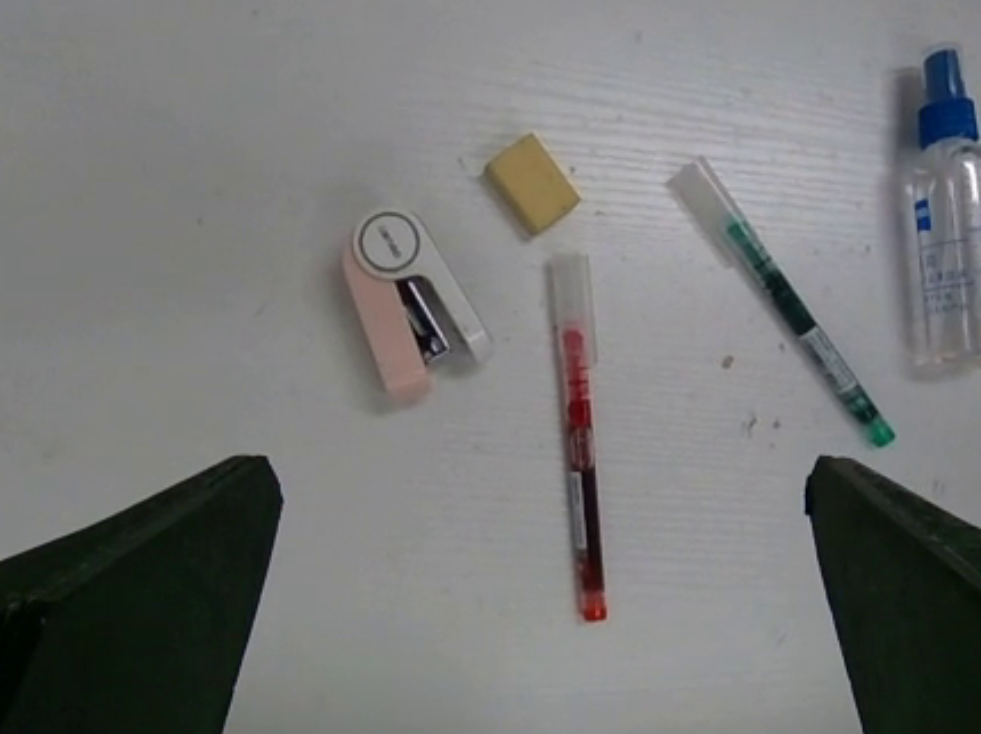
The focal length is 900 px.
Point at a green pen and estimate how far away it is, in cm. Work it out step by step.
Location: (694, 183)
Endpoints: (683, 168), (893, 433)
Size in pixels = √((893 − 683)² + (433 − 168)²) = 338 px
Actual size ≈ 13.8 cm
Depth = focal length × actual size / size in pixels = 900 × 13.8 / 338 = 36.7 cm
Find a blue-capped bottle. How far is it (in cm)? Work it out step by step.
Location: (959, 272)
Endpoints: (948, 46), (962, 363)
Size in pixels = √((962 − 948)² + (363 − 46)²) = 317 px
Actual size ≈ 13.0 cm
Depth = focal length × actual size / size in pixels = 900 × 13.0 / 317 = 36.9 cm
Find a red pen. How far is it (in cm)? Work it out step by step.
Location: (573, 313)
Endpoints: (568, 256), (598, 620)
Size in pixels = √((598 − 568)² + (620 − 256)²) = 365 px
Actual size ≈ 14.0 cm
Depth = focal length × actual size / size in pixels = 900 × 14.0 / 365 = 34.5 cm
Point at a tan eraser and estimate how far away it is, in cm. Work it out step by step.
Location: (521, 172)
Endpoints: (506, 149), (557, 218)
Size in pixels = √((557 − 506)² + (218 − 149)²) = 86 px
Actual size ≈ 3.2 cm
Depth = focal length × actual size / size in pixels = 900 × 3.2 / 86 = 33.5 cm
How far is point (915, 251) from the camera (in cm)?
37.9
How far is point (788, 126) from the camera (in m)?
0.37
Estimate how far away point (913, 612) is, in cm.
10.7
